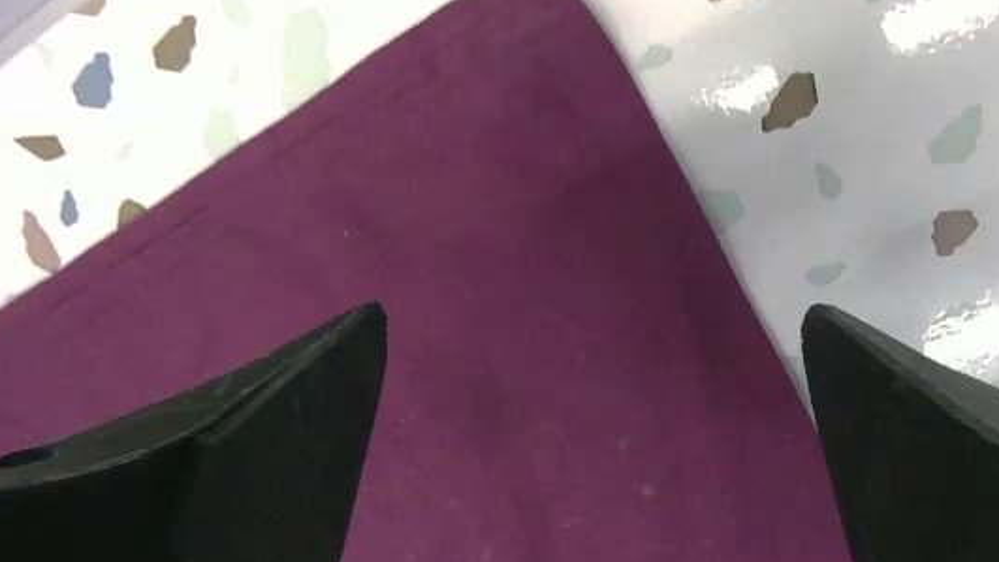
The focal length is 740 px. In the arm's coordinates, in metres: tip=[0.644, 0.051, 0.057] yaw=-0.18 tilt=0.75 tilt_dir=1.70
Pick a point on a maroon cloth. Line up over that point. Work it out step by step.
Maroon cloth: pixel (595, 495)
Where the gripper would land: (631, 287)
Gap right in the picture ≈ -0.010 m
Gap up in the picture ≈ -0.059 m
Picture right, in the arm's axes = (cos(yaw), sin(yaw)) = (cos(-0.18), sin(-0.18)) = (0.984, -0.179)
Picture up, in the arm's axes = (-sin(yaw), cos(yaw)) = (0.179, 0.984)
Move = gap right * picture right + gap up * picture up = -0.010 * (0.984, -0.179) + (-0.059) * (0.179, 0.984) = (-0.020, -0.056) m
Goal = tip + move = (0.644, 0.051) + (-0.020, -0.056) = (0.624, -0.005) m
Length of the move = sqrt((-0.020)^2 + (-0.056)^2) = 0.059 m
Lined up before the move (within 0.02 m)? 0.059 >= 0.02, so no
